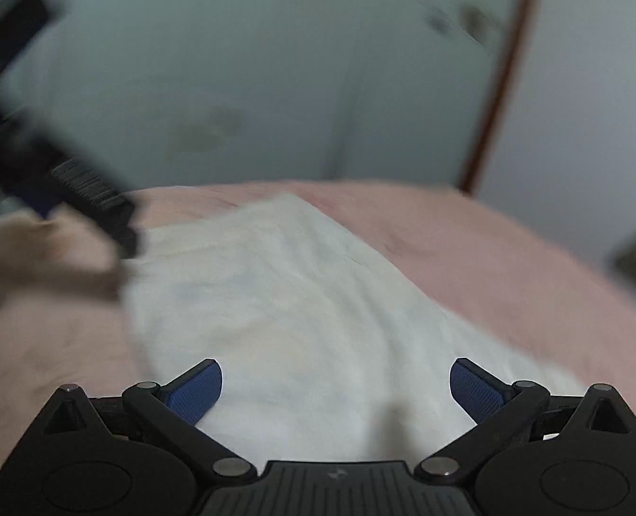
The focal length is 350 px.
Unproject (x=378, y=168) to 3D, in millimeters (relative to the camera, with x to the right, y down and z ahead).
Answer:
(200, -306, 1162)

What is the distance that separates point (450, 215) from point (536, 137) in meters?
1.23

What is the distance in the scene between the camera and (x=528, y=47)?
1233 millimetres

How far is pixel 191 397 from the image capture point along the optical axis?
0.329 ft

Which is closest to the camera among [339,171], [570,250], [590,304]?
[590,304]

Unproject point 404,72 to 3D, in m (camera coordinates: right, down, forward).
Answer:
(0.263, -0.599, 0.996)

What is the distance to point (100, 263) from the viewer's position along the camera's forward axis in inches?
9.22

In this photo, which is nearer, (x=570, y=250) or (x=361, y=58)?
(x=361, y=58)

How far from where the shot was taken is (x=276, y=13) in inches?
25.33

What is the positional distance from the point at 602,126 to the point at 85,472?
171.9 centimetres

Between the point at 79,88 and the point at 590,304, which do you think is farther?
the point at 79,88

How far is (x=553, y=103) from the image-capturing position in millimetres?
1223

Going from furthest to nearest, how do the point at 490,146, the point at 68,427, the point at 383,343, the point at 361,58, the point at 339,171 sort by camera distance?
1. the point at 490,146
2. the point at 339,171
3. the point at 361,58
4. the point at 383,343
5. the point at 68,427

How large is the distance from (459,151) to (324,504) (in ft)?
5.44

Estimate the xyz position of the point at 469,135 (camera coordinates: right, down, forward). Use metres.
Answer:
(0.689, -0.584, 1.468)

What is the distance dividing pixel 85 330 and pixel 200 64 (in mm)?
626

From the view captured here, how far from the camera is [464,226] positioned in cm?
48.4

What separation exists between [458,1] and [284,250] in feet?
4.14

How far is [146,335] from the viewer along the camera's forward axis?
0.594ft

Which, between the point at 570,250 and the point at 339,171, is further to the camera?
the point at 570,250

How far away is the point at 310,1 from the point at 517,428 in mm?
887

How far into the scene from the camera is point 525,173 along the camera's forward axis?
139.9 cm

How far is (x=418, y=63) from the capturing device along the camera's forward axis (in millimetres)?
1014
